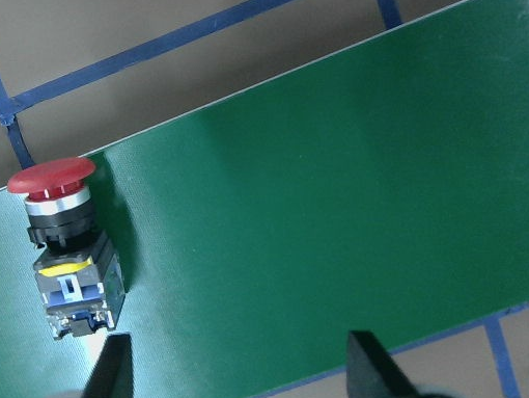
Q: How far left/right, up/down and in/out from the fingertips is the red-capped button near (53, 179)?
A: It's 0.079 metres left, 0.053 metres up and 0.061 metres forward.
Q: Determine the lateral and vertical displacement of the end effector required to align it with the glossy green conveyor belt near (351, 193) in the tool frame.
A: Translate 0.060 metres right and 0.044 metres up.
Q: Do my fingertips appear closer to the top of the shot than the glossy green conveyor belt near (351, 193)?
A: No.
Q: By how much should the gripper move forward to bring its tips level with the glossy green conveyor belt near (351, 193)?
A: Roughly 0.078 metres ahead of the tips.
